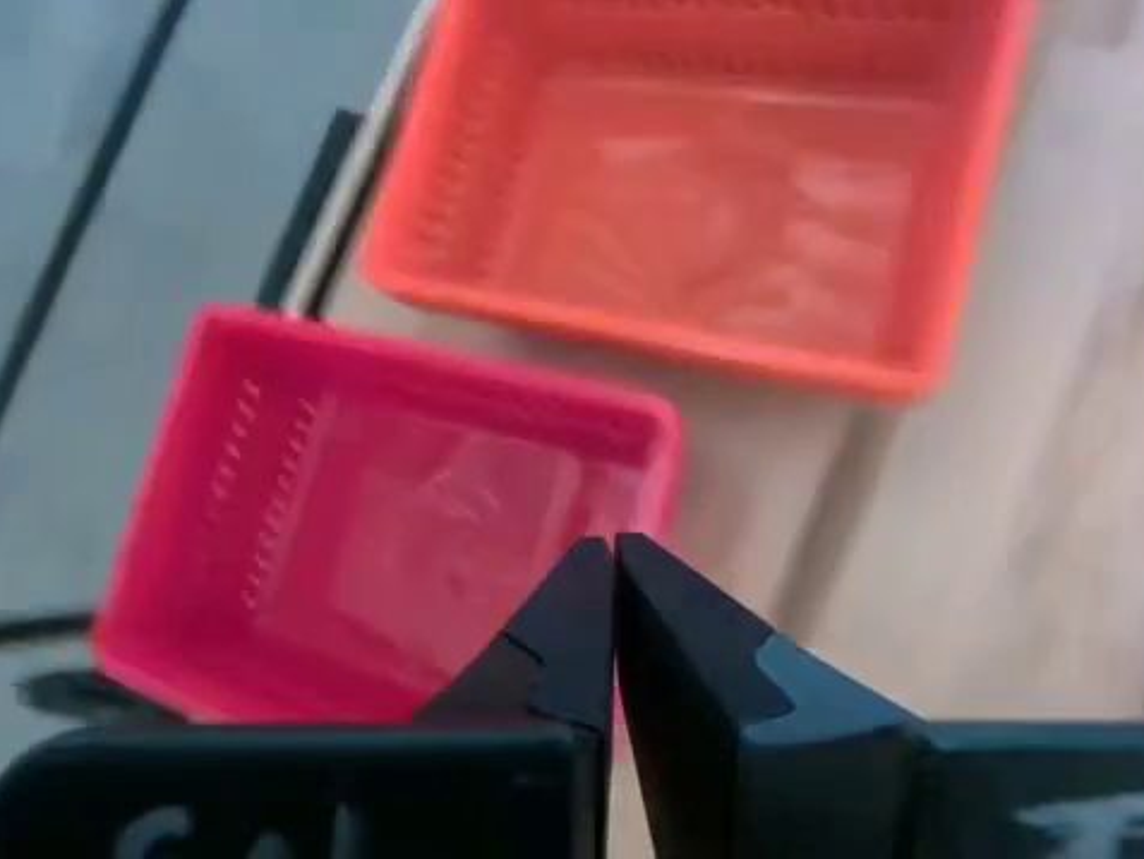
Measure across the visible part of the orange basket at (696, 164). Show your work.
Physical size ~ 15.6 cm
Edges: (416, 85), (982, 204)
Apparent size = sqrt((982 - 416)**2 + (204 - 85)**2) = 578 px
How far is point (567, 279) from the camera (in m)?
0.280
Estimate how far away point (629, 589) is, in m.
0.088
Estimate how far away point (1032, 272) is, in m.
0.268
